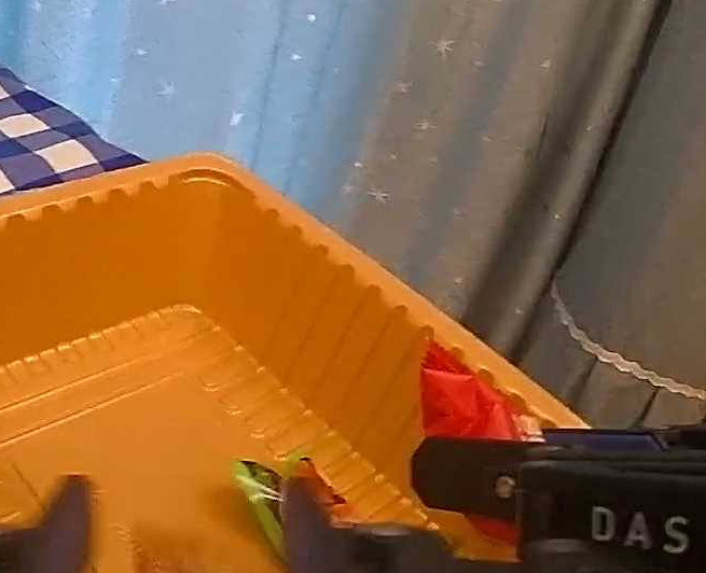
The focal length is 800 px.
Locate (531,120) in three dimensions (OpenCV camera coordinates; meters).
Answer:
(0.269, -0.242, 1.154)

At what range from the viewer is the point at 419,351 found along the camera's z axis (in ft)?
1.031

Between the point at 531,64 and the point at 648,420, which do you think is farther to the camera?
the point at 648,420

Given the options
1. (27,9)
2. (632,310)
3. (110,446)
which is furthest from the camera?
(632,310)

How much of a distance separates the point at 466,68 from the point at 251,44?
384mm

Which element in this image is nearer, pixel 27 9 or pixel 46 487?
pixel 46 487

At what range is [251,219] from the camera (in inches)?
14.09

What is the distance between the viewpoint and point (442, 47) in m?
1.120

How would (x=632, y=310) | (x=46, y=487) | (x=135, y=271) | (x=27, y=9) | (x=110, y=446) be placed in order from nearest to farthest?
(x=46, y=487), (x=110, y=446), (x=135, y=271), (x=27, y=9), (x=632, y=310)

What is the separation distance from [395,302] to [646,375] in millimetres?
990

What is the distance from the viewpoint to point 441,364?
226 millimetres

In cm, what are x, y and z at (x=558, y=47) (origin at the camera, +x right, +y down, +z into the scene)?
(30.5, -33.6, 109.7)

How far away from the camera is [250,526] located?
290mm

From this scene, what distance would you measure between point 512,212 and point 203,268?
959mm

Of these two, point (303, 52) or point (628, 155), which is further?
point (628, 155)

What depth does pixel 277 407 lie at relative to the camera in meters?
0.344

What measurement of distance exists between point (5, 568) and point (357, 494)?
243mm

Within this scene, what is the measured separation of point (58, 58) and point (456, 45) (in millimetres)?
577

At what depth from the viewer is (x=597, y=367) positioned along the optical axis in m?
1.220

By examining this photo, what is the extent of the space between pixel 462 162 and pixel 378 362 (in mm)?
921

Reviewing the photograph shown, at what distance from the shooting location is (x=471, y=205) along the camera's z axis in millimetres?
1233

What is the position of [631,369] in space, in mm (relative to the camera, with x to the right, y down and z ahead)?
(436, 125, 1194)

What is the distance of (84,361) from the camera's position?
0.331m
